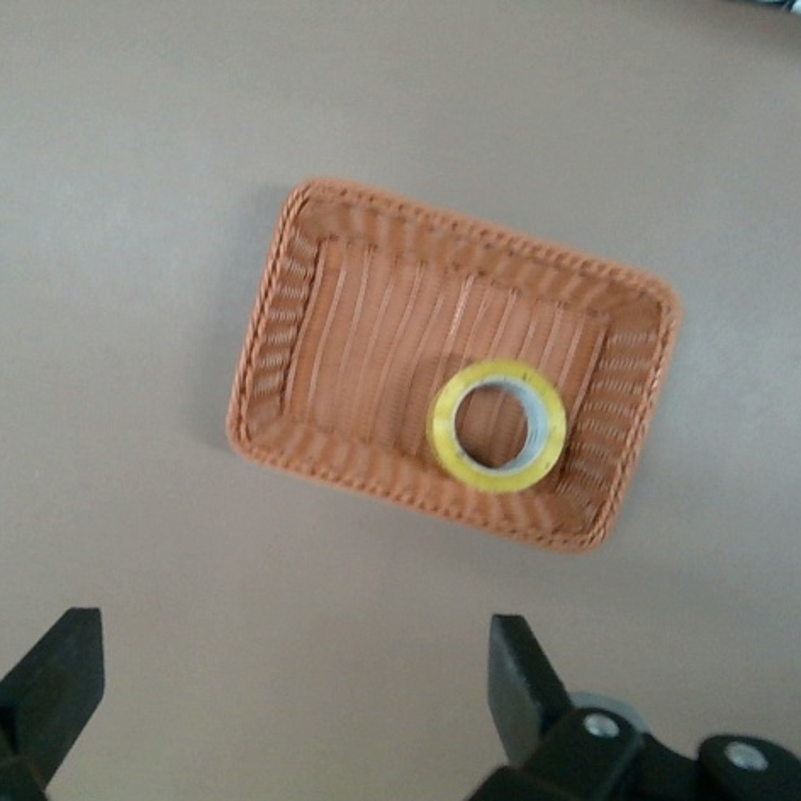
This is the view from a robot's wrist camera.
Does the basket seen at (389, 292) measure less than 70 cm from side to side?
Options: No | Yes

Yes

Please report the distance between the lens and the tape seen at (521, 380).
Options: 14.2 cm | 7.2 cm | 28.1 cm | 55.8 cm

55.8 cm

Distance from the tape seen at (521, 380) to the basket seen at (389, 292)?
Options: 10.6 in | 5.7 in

5.7 in

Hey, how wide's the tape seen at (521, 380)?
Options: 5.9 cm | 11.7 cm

11.7 cm

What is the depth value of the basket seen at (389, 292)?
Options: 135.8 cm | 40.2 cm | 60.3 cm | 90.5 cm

60.3 cm

